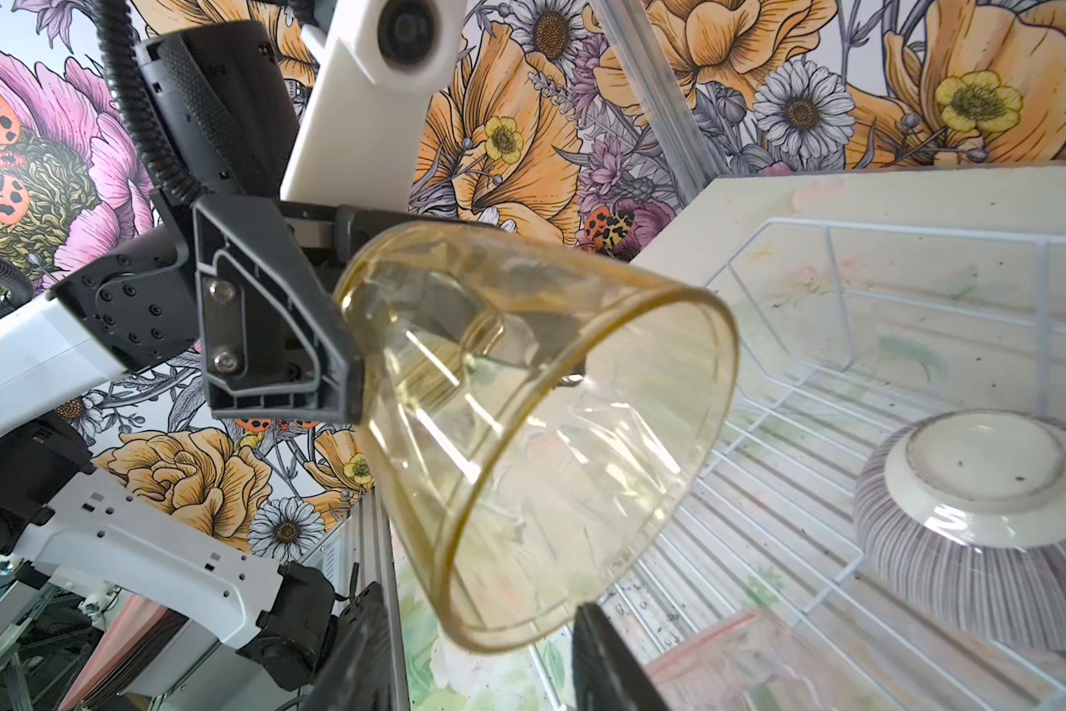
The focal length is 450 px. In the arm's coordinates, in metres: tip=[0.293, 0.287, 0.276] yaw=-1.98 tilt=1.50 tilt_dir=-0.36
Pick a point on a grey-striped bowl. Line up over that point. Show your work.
Grey-striped bowl: at (988, 538)
Going straight down, the gripper lands at: (474, 629)
Gap right in the picture: about 0.135 m
Gap up in the picture: about 0.074 m
Picture right, in the arm's axes = (cos(yaw), sin(yaw)) = (cos(-1.98), sin(-1.98)) = (-0.398, -0.917)
Picture up, in the arm's axes = (-sin(yaw), cos(yaw)) = (0.917, -0.398)
Move = gap right * picture right + gap up * picture up = 0.135 * (-0.398, -0.917) + 0.074 * (0.917, -0.398) = (0.014, -0.153) m
Target = tip + move = (0.293, 0.287) + (0.014, -0.153) = (0.307, 0.134) m
Length of the move = sqrt(0.014^2 + (-0.153)^2) = 0.154 m
Lined up before the move (within 0.02 m)? 0.154 >= 0.02, so no
